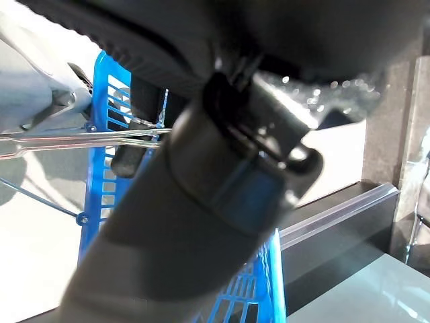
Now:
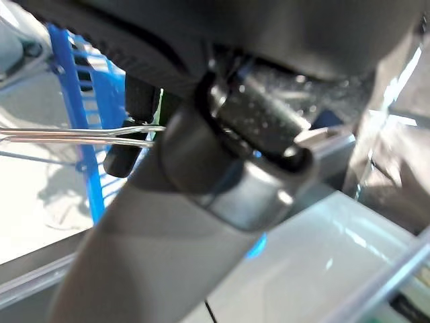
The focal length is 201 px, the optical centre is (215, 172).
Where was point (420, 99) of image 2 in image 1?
out of view
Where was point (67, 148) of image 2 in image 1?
hidden
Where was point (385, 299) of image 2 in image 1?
out of view
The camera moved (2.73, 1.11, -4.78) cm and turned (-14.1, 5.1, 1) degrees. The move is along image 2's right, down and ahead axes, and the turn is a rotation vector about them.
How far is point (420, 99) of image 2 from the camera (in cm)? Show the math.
In image 1: out of view, so can't triangulate
Depth ≈ 74.8 cm
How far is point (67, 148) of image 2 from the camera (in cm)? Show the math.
In image 1: hidden, so can't triangulate
Depth ≈ 48.2 cm
